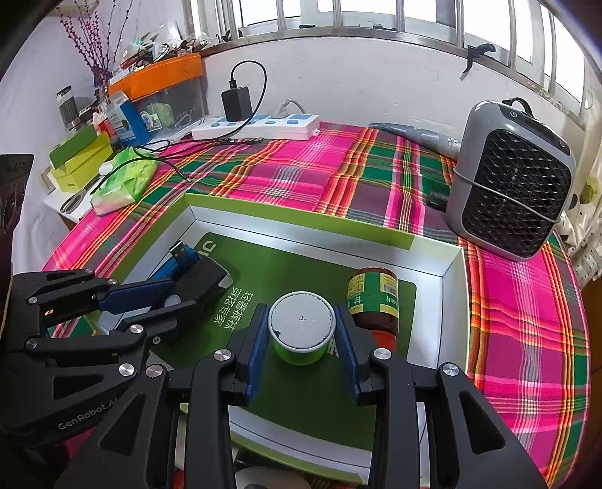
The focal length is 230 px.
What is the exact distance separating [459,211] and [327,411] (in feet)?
0.591

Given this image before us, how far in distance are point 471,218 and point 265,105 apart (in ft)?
1.859

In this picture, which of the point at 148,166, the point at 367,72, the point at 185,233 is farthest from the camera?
the point at 367,72

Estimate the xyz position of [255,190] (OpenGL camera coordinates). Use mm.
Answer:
(-48, 69, -246)

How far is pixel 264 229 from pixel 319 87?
17.98 inches

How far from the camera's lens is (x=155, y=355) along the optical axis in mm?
128

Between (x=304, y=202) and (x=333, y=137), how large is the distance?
0.187 m

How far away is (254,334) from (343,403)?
0.067 meters

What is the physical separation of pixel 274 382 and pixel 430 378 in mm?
86

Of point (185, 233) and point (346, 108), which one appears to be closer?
point (185, 233)

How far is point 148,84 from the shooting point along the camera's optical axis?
0.354 meters

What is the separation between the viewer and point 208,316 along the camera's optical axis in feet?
0.488

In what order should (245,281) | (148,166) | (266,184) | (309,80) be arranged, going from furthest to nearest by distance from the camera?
(309,80) > (148,166) > (266,184) > (245,281)

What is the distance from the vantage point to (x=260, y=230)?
0.629ft

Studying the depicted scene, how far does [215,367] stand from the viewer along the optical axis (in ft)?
0.227

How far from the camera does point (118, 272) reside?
0.142 metres

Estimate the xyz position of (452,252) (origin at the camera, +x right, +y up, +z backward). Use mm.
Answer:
(105, 0, -134)

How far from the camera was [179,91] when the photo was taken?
1.426ft

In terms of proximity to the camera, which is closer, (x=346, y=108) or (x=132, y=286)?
(x=132, y=286)

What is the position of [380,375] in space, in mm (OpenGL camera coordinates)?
(29, -44, -71)

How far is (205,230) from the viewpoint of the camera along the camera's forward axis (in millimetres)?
207

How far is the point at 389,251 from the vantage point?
0.157 meters

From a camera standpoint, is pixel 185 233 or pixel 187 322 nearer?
pixel 187 322
